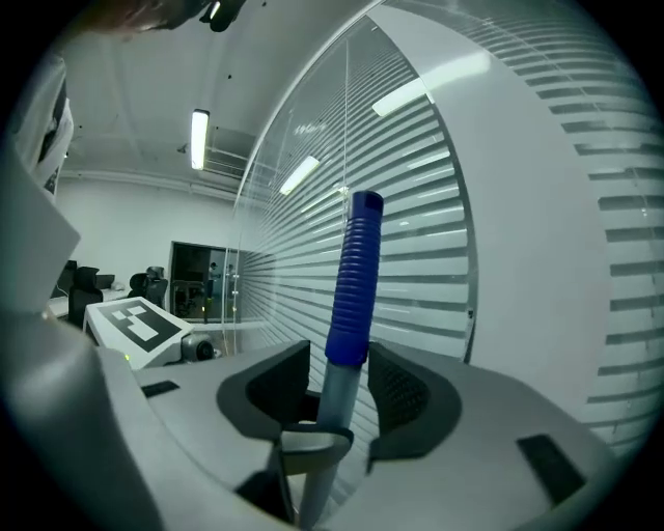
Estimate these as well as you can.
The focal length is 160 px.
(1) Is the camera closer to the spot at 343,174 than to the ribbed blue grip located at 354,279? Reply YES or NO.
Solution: NO.
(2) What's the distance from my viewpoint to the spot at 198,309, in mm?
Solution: Depth: 2973mm.
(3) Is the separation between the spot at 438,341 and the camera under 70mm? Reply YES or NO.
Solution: NO.
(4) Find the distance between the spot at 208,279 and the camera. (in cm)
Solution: 311.4cm from the camera.
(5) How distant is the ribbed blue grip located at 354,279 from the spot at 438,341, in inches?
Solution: ~4.1in
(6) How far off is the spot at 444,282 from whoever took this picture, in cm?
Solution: 12.5cm.
